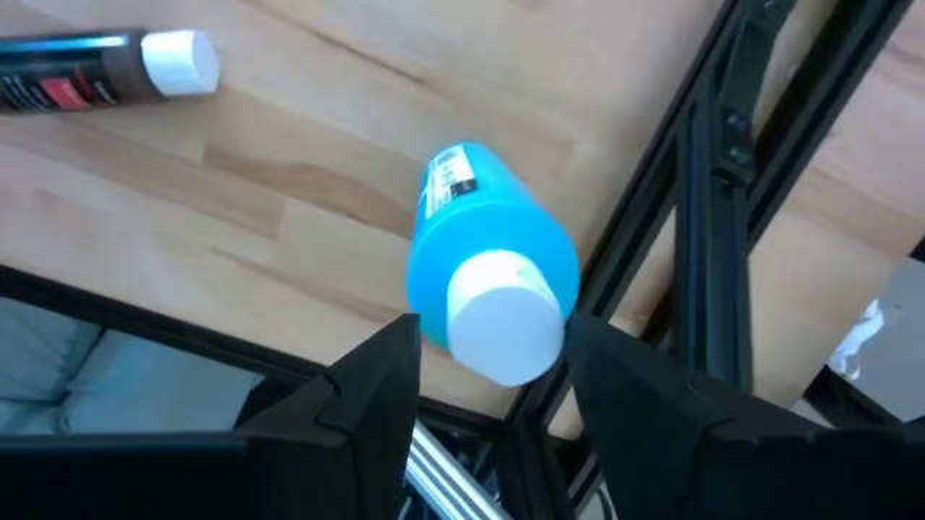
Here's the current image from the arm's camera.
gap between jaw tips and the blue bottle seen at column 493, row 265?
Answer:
approximately 0.017 meters
